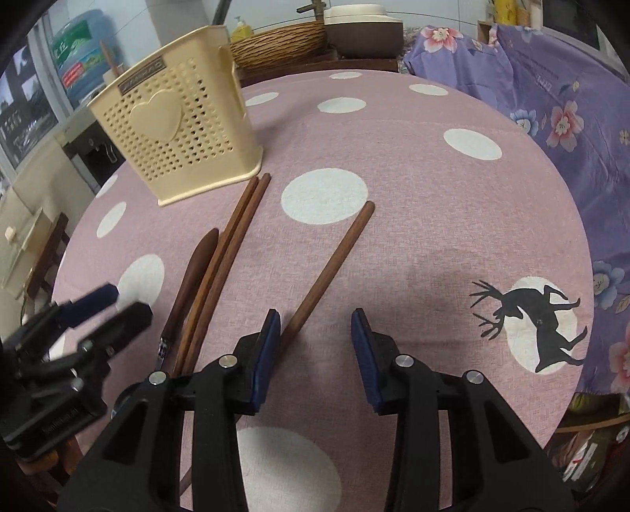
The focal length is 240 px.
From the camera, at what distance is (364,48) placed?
49.2 centimetres

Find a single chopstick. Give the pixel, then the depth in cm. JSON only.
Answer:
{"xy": [330, 268], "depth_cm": 14.9}

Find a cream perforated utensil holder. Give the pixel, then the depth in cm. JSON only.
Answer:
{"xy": [181, 130], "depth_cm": 17.2}

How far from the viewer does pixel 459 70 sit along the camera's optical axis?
0.442 metres

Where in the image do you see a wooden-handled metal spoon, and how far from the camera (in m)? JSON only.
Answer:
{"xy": [193, 271], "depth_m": 0.158}

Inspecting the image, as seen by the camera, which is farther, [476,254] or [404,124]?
[404,124]

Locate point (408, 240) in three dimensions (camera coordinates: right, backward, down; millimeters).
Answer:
(62, -153, -9)

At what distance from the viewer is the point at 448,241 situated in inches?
5.74

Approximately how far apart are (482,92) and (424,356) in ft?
2.430

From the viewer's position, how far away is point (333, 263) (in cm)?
15.1

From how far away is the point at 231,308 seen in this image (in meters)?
0.147

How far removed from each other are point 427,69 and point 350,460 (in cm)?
79.9

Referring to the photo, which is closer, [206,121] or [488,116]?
[206,121]

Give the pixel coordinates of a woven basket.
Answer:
(279, 43)

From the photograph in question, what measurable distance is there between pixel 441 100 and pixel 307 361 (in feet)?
1.292

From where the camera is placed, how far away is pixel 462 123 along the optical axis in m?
0.236

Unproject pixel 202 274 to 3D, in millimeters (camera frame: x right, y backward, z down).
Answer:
(-81, -161, 15)

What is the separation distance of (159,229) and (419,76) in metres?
0.726

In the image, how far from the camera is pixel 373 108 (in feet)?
0.920

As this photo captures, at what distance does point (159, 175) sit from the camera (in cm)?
20.6

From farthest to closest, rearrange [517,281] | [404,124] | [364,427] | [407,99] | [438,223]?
[407,99] > [404,124] > [438,223] > [517,281] > [364,427]
